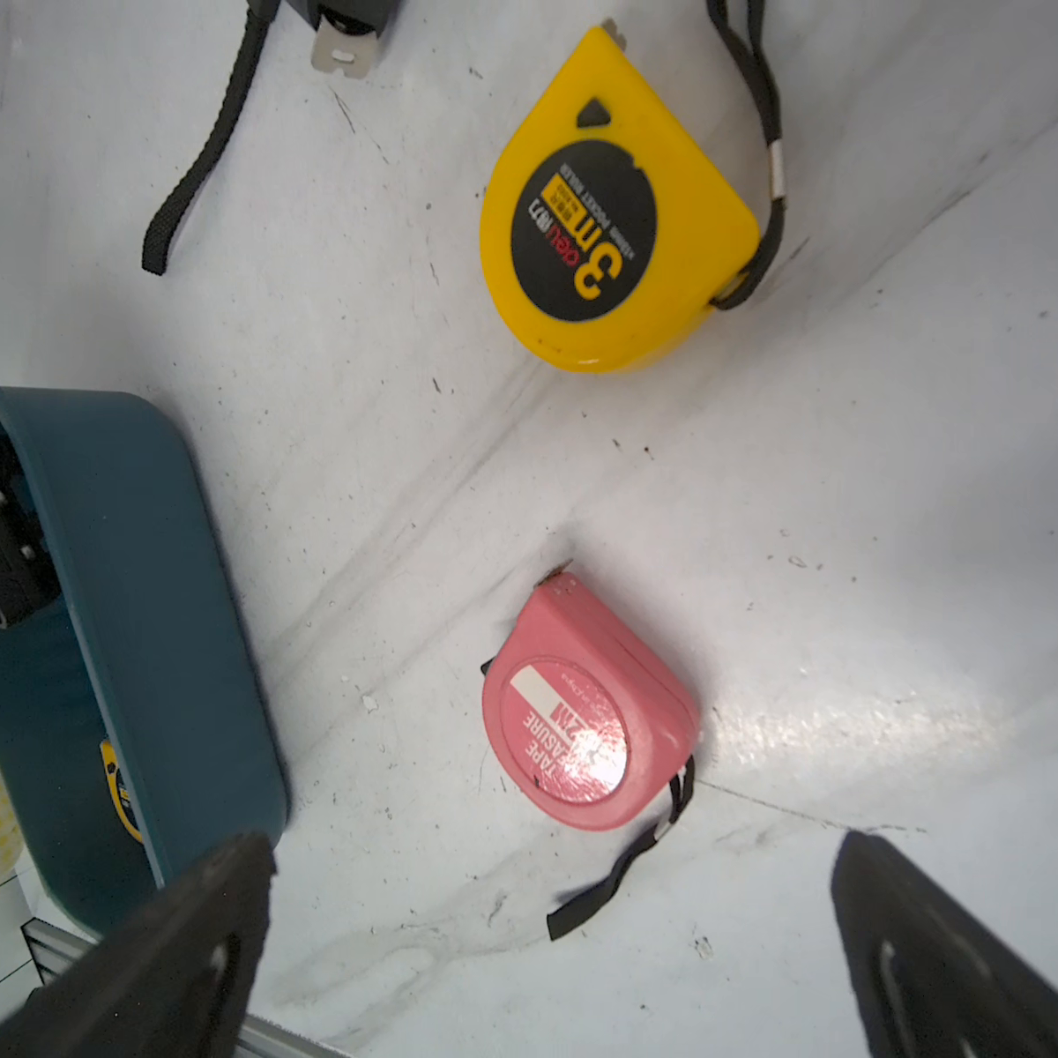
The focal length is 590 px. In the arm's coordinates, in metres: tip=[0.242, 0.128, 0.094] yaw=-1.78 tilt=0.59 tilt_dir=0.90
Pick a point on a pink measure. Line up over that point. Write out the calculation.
Pink measure: at (586, 705)
Going straight down, the gripper lands at: (708, 667)
Error right in the picture ≈ -0.028 m
Error up in the picture ≈ -0.010 m
Picture right, in the arm's axes = (cos(yaw), sin(yaw)) = (cos(-1.78), sin(-1.78)) = (-0.208, -0.978)
Picture up, in the arm's axes = (-sin(yaw), cos(yaw)) = (0.978, -0.208)
Move = error right × picture right + error up × picture up = -0.028 × (-0.208, -0.978) + (-0.010) × (0.978, -0.208) = (-0.004, 0.029) m
New position = tip + move = (0.242, 0.128) + (-0.004, 0.029) = (0.238, 0.157) m
Length of the move = √((-0.004)² + 0.029²) = 0.029 m
Lined up before the move (within 0.02 m)? 0.029 ≥ 0.02, so no
